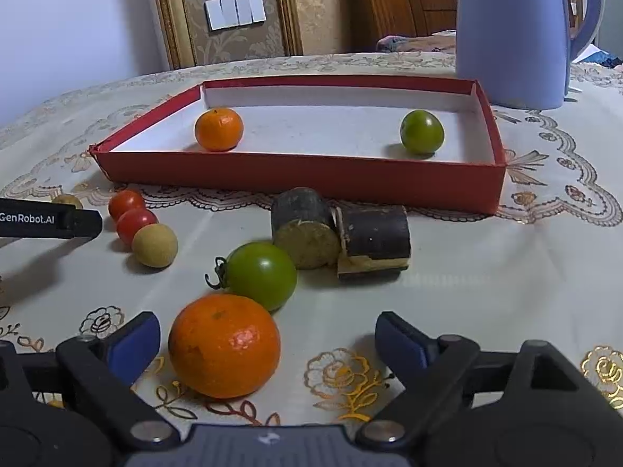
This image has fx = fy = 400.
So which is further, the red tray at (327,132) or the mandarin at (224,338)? red tray
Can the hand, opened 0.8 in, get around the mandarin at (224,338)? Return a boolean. false
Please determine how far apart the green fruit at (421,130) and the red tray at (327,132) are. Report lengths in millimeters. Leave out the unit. 98
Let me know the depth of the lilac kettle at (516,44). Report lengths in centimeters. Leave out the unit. 34
